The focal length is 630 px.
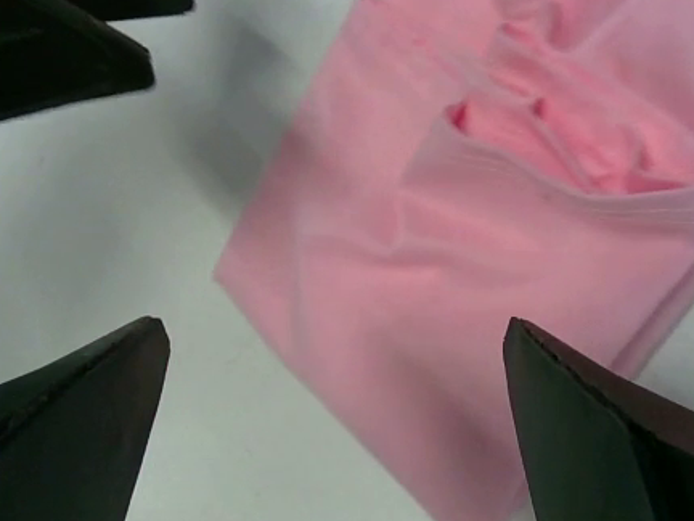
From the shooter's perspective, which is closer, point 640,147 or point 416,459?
point 640,147

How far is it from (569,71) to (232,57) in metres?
0.209

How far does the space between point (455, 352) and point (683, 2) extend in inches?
6.73

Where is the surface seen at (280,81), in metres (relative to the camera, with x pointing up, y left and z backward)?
(0.102, 0.038, -0.360)

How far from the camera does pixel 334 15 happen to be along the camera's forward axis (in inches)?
13.32

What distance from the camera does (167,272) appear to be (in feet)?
1.345

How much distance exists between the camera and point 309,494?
33.5 centimetres

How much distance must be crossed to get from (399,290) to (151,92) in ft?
0.774

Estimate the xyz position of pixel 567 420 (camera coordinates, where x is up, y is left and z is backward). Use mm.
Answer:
(-27, -37, -105)

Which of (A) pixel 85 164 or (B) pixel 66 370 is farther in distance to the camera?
(A) pixel 85 164

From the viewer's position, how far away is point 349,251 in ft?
1.069

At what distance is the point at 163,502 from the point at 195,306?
0.129 metres

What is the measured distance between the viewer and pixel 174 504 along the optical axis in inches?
15.65

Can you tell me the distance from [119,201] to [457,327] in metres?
0.270

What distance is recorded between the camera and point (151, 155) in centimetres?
42.5

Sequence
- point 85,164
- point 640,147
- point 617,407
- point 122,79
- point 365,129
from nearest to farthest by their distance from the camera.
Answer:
point 617,407 → point 122,79 → point 640,147 → point 365,129 → point 85,164

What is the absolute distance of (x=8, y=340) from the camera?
52.6cm

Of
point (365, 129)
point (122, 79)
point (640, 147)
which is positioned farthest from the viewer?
point (365, 129)

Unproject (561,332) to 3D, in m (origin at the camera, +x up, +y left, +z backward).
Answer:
(-0.030, -0.090, -0.260)

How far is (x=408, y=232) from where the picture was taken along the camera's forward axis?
305 mm

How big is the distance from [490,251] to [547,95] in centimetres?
7.1

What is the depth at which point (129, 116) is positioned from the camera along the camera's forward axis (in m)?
0.441

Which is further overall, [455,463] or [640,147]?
[455,463]
